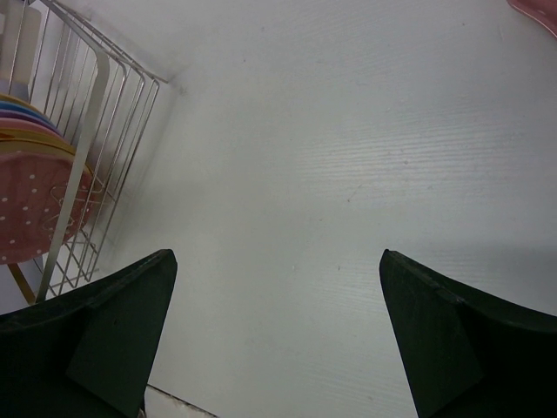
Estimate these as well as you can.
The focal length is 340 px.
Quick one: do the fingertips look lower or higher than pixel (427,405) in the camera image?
higher
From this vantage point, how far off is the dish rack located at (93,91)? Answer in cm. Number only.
37.4
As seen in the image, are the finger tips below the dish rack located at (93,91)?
yes
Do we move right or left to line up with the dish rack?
left
